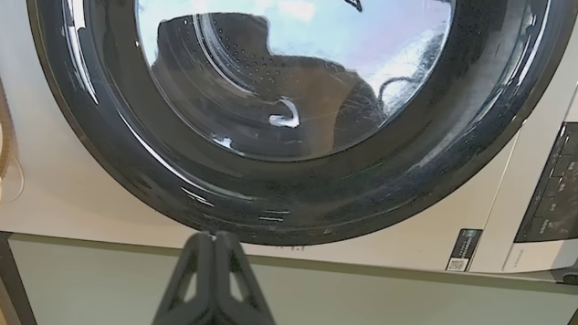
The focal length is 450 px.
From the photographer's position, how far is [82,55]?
42.5 centimetres

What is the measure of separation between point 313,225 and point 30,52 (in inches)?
14.47

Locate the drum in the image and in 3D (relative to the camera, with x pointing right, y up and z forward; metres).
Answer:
(251,80), at (-0.040, 0.086, 0.477)

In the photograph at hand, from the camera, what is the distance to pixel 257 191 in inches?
19.62

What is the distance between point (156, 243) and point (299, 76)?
11.45 inches

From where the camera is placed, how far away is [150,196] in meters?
0.49

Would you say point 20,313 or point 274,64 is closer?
point 274,64

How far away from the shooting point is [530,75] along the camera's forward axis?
0.41 m

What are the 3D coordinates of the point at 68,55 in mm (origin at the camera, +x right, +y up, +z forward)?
(-219, 108, 422)

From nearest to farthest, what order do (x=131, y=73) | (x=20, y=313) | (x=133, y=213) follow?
(x=131, y=73)
(x=133, y=213)
(x=20, y=313)

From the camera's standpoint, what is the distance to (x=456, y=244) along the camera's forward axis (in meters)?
0.54

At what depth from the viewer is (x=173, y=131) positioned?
1.563 ft

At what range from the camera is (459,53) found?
0.44 metres

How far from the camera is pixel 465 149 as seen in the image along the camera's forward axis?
1.470ft

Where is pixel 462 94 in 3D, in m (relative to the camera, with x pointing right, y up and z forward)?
(0.155, 0.061, 0.438)

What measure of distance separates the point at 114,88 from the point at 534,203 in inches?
18.10

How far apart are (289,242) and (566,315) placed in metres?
0.35

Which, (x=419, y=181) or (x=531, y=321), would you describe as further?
(x=531, y=321)
